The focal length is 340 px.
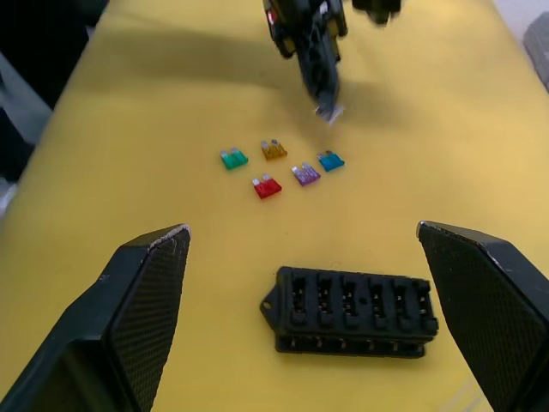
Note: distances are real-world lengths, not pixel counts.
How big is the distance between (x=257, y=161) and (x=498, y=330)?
0.219 metres

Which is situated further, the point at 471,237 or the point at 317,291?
the point at 317,291

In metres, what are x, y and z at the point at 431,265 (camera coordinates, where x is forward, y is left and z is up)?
(0.099, -0.046, -0.018)

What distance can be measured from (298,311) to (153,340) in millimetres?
126

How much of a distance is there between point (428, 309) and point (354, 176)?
11.8 centimetres

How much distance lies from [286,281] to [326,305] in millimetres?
27

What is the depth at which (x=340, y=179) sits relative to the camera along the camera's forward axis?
27.1cm

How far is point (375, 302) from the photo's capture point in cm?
19.7

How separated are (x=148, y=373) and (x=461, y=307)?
73 millimetres

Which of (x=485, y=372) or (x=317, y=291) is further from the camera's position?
(x=317, y=291)

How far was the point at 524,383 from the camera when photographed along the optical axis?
61mm

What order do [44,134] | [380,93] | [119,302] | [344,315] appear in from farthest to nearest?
[380,93] > [44,134] > [344,315] > [119,302]

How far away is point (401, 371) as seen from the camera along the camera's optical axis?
0.199m

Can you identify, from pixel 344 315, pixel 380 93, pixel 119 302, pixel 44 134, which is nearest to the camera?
pixel 119 302

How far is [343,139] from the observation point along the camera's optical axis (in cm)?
29.5

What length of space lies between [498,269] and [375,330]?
130 mm

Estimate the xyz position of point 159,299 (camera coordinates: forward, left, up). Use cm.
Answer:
(7.6, 2.6, -2.2)

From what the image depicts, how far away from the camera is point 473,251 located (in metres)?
0.075

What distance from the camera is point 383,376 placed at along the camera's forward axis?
0.196 metres

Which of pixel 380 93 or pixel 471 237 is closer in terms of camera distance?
pixel 471 237

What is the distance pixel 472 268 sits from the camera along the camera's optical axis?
7.6 cm

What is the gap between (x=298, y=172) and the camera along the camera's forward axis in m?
0.266

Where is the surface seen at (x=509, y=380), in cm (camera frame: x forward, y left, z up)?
(6.4, -4.5, -3.4)
